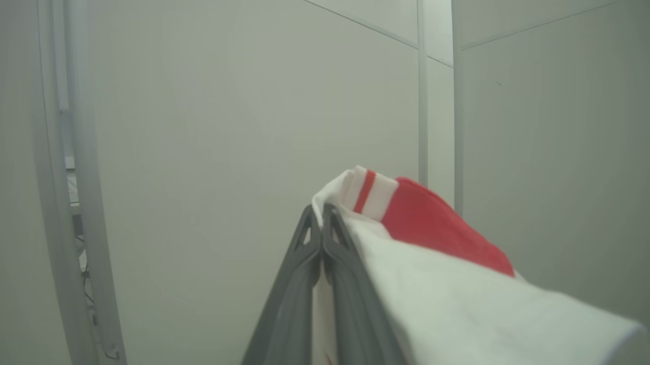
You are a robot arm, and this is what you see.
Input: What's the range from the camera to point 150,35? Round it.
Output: The depth is 43 cm.
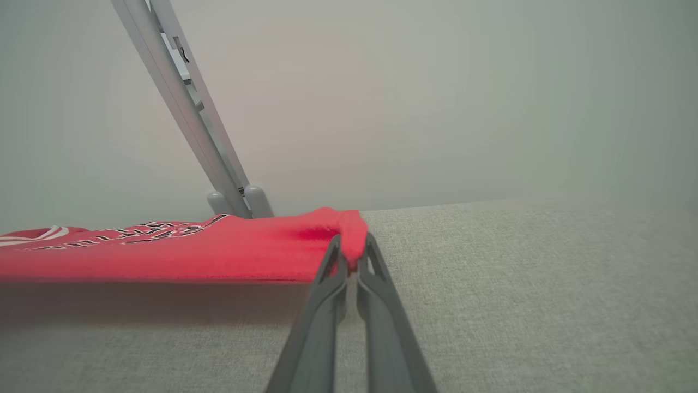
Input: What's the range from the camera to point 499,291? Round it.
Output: The depth is 17 cm.
